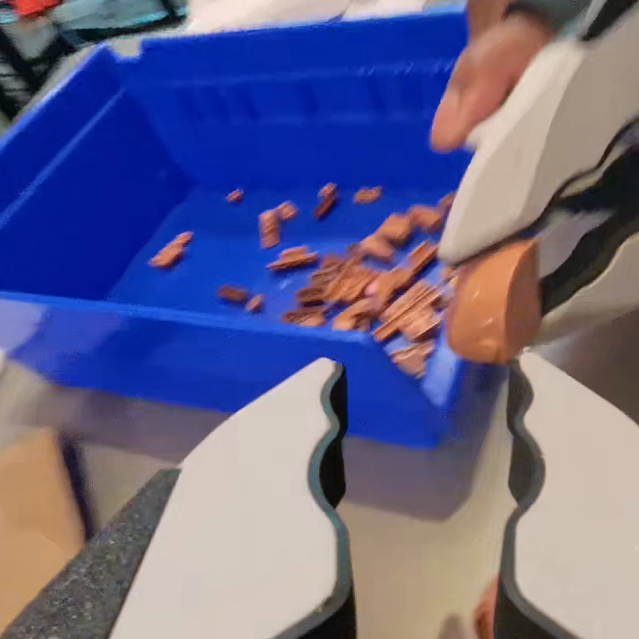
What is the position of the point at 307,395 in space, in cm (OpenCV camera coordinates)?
(-0.1, 1.6, 11.2)

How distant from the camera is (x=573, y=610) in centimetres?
6.1

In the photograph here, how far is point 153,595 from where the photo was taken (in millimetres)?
73

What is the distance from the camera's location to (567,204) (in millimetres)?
196

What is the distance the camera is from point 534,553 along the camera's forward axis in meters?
0.07

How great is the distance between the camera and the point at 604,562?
0.07 meters

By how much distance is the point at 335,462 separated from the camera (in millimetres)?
104

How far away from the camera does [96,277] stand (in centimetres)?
43.0

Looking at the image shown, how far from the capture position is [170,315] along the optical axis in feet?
0.76

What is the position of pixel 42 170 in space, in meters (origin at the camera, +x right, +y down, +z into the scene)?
(-0.160, -0.084, 0.407)

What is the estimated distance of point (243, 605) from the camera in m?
0.07

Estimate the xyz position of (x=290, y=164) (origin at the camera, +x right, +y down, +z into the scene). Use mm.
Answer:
(-13, -102, 431)
